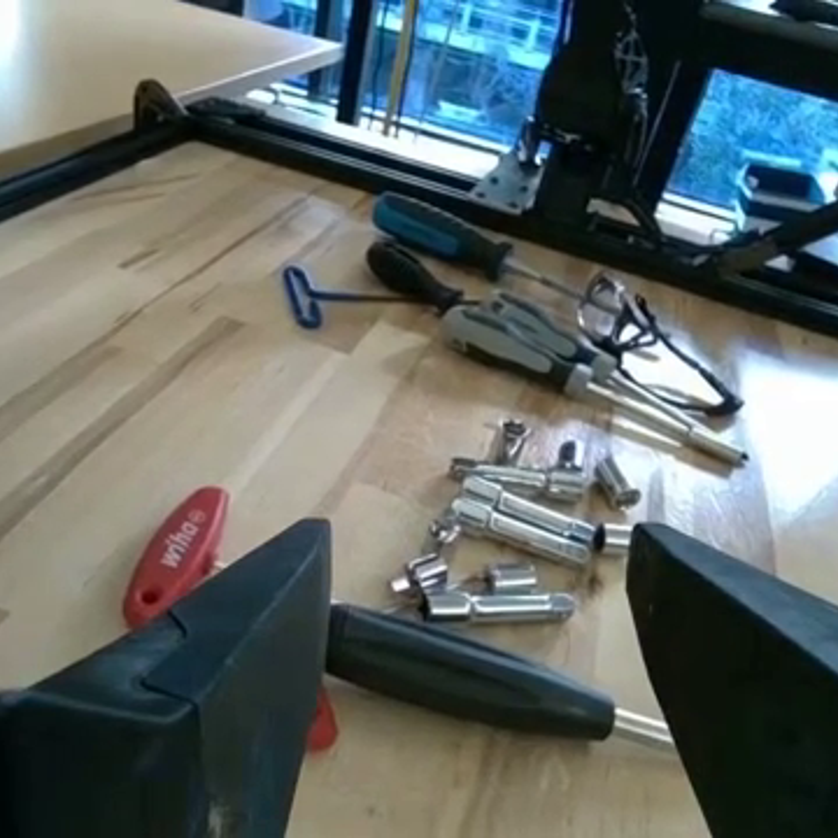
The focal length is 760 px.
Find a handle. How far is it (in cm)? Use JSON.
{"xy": [408, 219], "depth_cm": 61.6}
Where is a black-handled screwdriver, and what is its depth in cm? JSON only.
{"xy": [415, 662], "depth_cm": 27.7}
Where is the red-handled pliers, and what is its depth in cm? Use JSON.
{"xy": [182, 555], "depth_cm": 30.9}
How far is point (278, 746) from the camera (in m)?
0.078
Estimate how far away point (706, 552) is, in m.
0.092
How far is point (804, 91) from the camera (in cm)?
83.8
